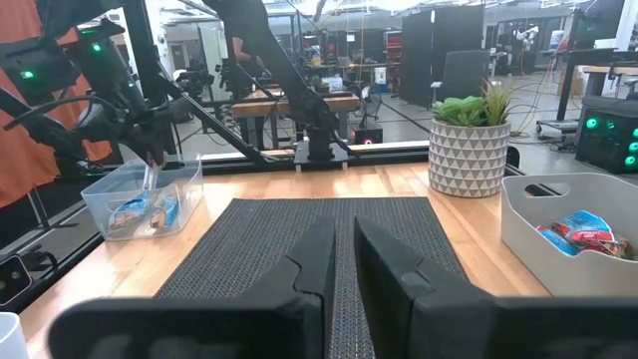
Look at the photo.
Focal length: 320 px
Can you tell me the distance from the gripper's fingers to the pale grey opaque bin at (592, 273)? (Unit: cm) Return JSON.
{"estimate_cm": 28.7}
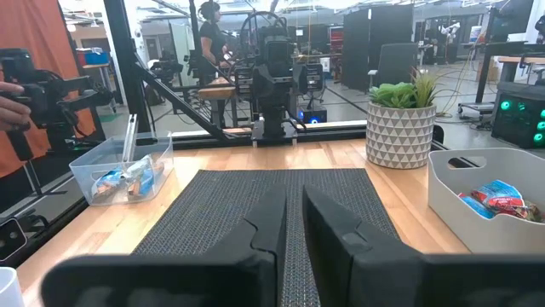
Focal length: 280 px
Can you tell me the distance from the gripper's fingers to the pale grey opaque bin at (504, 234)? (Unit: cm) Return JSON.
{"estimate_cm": 28.9}
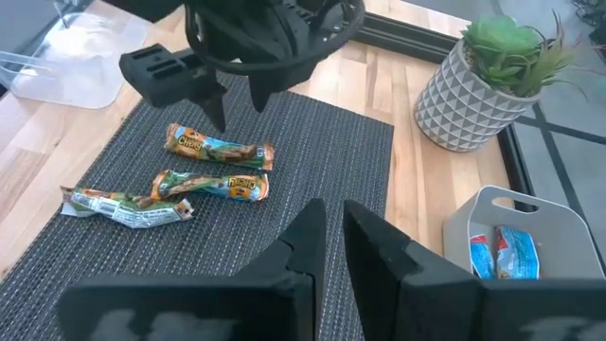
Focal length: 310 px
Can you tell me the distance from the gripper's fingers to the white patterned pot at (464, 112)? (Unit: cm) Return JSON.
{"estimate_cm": 38.9}
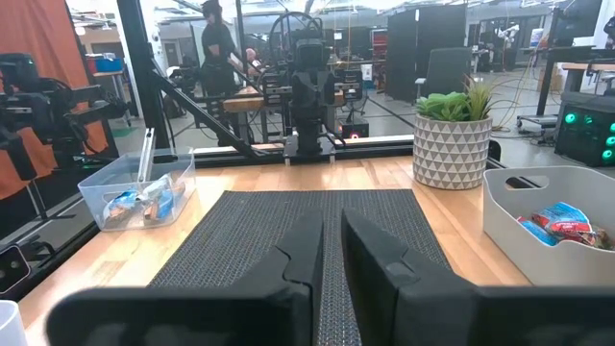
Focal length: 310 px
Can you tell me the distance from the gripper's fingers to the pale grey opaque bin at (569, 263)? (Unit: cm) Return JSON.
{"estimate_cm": 28.9}
